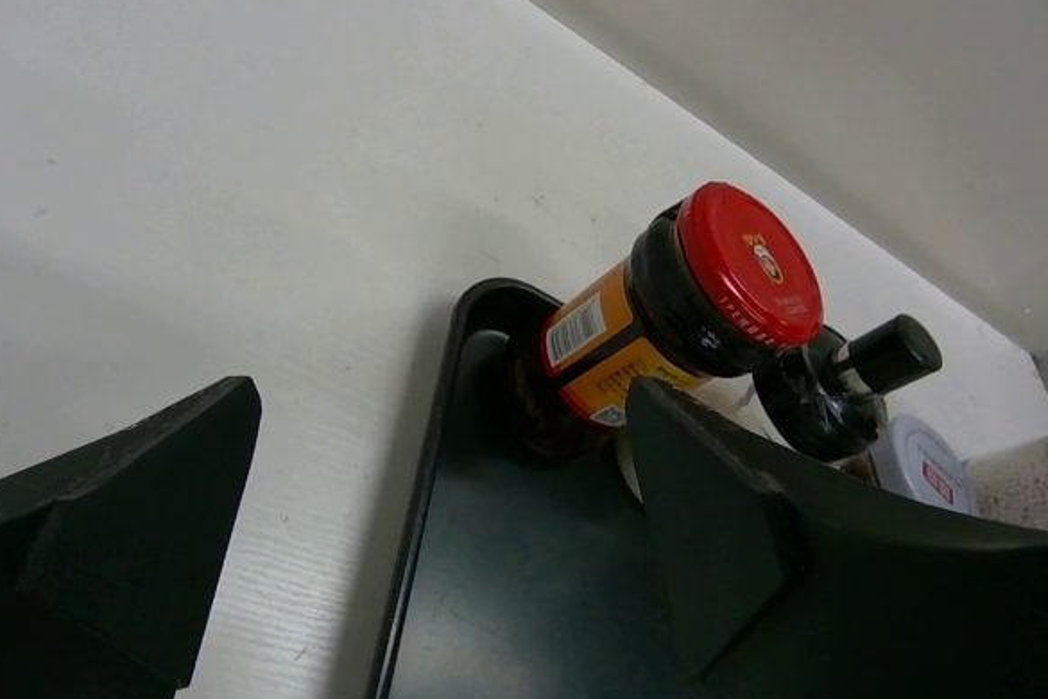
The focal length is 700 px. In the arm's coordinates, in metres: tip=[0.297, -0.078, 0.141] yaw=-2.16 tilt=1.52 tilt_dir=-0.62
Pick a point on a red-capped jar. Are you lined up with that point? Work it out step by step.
Red-capped jar: at (715, 291)
Going straight down, the gripper lands at: (244, 552)
Error right in the image: about 0.102 m
Error up in the image: about 0.066 m
Image right, in the arm's axes = (cos(yaw), sin(yaw)) = (cos(-2.16), sin(-2.16)) = (-0.556, -0.831)
Image up, in the arm's axes = (-sin(yaw), cos(yaw)) = (0.831, -0.556)
Move = error right * image right + error up * image up = 0.102 * (-0.556, -0.831) + 0.066 * (0.831, -0.556) = (-0.002, -0.121) m
Target = tip + move = (0.297, -0.078) + (-0.002, -0.121) = (0.295, -0.199) m
Length of the move = sqrt((-0.002)^2 + (-0.121)^2) = 0.121 m
Lined up (within 0.02 m)? 0.121 >= 0.02, so no
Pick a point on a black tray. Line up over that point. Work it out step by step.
Black tray: at (529, 622)
Going straight down, the gripper lands at: (244, 552)
Error right in the image: about 0.119 m
Error up in the image: about -0.009 m
Image right, in the arm's axes = (cos(yaw), sin(yaw)) = (cos(-2.16), sin(-2.16)) = (-0.556, -0.831)
Image up, in the arm's axes = (-sin(yaw), cos(yaw)) = (0.831, -0.556)
Move = error right * image right + error up * image up = 0.119 * (-0.556, -0.831) + (-0.009) * (0.831, -0.556) = (-0.074, -0.094) m
Target = tip + move = (0.297, -0.078) + (-0.074, -0.094) = (0.223, -0.172) m
Length of the move = sqrt((-0.074)^2 + (-0.094)^2) = 0.120 m
Lined up to begin with (within 0.02 m)? 0.120 >= 0.02, so no
